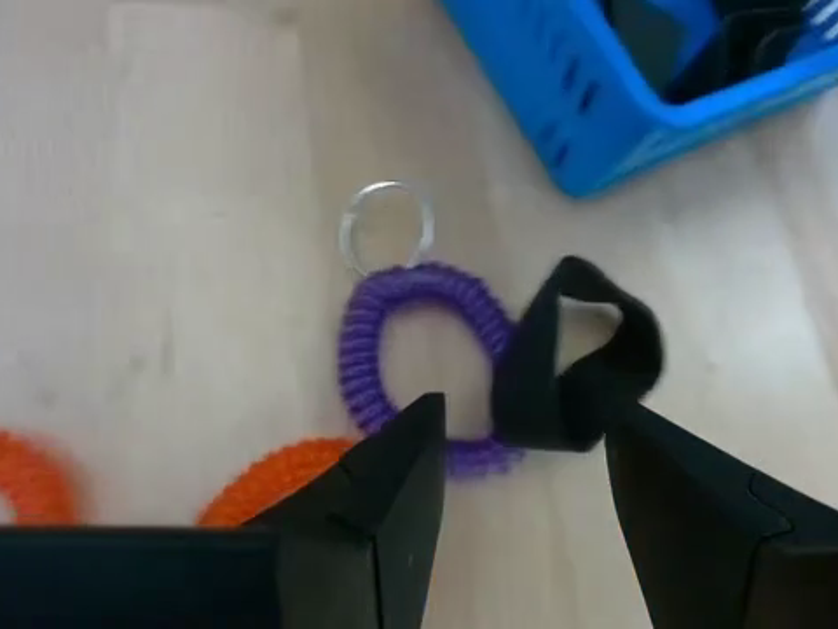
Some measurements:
Question: My fingers need to get to the purple coil near (x=391, y=289). Left or right, up or down, forward or back, by how much each (cm)?
Answer: 3.2 centimeters to the left, 1.1 centimeters up and 5.8 centimeters forward

Question: I'm trying to aim at the orange coil near (x=295, y=463) — tell me the sideways and up/down shift. (in cm)
Answer: 5.3 centimeters to the left and 2.4 centimeters down

Question: Tell me the along-axis distance from the gripper's tips to the orange coil near (x=295, y=463). (in cm)
Answer: 2.3 centimeters

